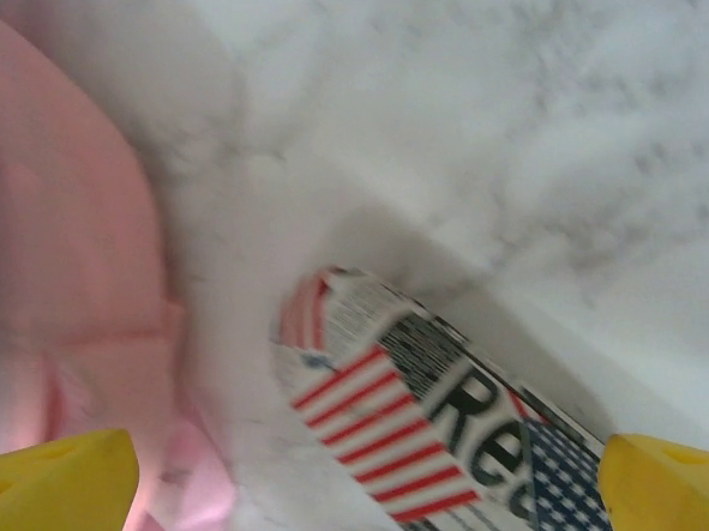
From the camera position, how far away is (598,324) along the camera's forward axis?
14.6 centimetres

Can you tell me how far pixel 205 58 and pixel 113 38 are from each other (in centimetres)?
6.0

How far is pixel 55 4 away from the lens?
24.5cm

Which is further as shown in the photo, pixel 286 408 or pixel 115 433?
pixel 286 408

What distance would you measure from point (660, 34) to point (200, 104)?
0.172m

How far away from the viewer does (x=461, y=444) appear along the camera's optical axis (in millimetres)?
133

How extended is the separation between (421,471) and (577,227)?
0.294ft

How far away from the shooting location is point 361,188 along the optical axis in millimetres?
178

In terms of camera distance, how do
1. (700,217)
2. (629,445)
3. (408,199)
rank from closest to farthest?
(629,445) < (700,217) < (408,199)

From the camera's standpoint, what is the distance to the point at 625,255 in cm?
14.1

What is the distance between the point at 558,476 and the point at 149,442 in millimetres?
150

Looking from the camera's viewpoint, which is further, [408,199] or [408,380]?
[408,199]

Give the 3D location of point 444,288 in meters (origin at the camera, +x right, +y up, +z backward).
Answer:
(0.032, -0.008, -0.167)

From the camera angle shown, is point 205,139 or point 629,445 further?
point 205,139

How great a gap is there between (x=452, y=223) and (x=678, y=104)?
7.4 centimetres

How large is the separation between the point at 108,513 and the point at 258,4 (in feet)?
0.608

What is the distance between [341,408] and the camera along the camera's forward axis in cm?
15.1

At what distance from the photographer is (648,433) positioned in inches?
5.53

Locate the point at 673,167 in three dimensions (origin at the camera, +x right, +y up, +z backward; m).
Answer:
(0.093, 0.029, -0.135)

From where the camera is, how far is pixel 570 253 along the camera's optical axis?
148 millimetres

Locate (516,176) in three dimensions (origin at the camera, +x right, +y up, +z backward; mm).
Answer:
(53, 29, -154)

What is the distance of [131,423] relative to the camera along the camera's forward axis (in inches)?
7.05

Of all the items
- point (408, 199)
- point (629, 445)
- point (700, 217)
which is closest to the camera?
point (629, 445)
